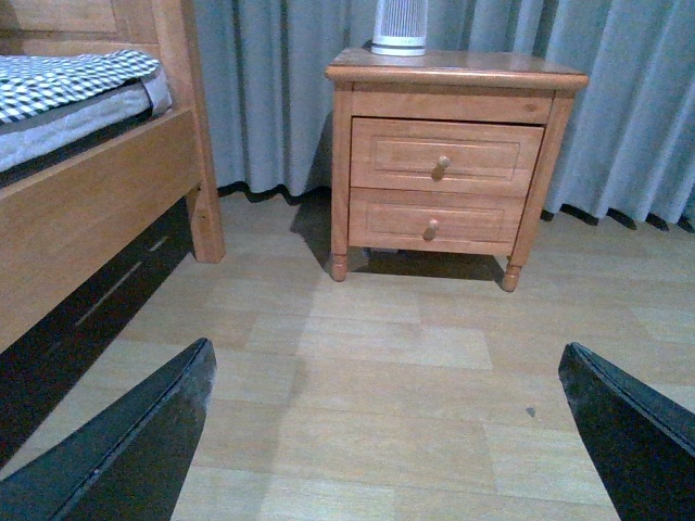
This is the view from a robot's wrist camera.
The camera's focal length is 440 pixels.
(1) Can you see whether the spot at (84, 157) or the spot at (153, 327) is farther from the camera?
Solution: spot at (153, 327)
(2) How much farther off is the spot at (609, 118) than the floor at (358, 326) (millimeters)? Number only.
Solution: 236
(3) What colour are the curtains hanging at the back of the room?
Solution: The curtains are greyish blue.
(4) Determine whether the spot at (182, 49) or the spot at (551, 322) is closer to the camera.
Solution: spot at (182, 49)
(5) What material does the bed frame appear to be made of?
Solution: Wood
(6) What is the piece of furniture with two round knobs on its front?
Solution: It is a nightstand with two drawers.
